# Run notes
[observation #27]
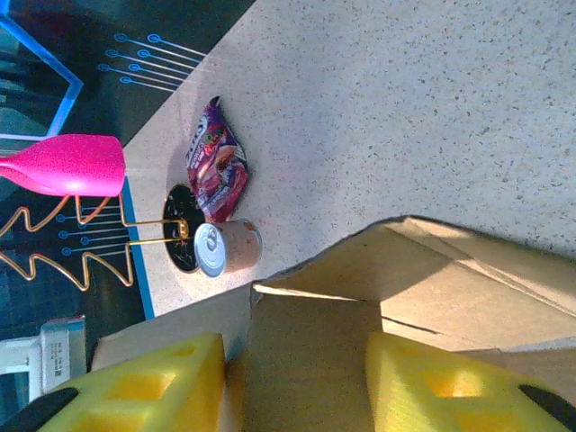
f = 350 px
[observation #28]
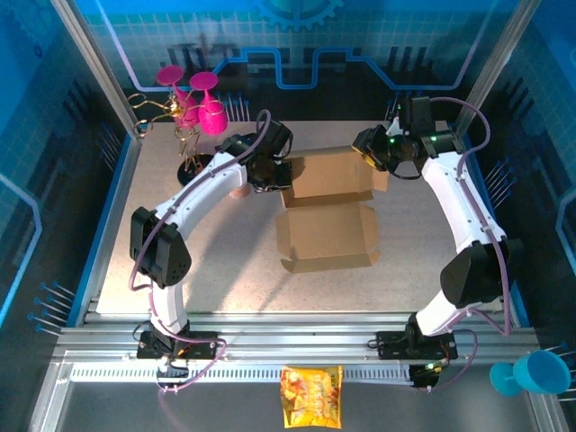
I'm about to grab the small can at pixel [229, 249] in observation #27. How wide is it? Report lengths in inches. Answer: 2.6 in
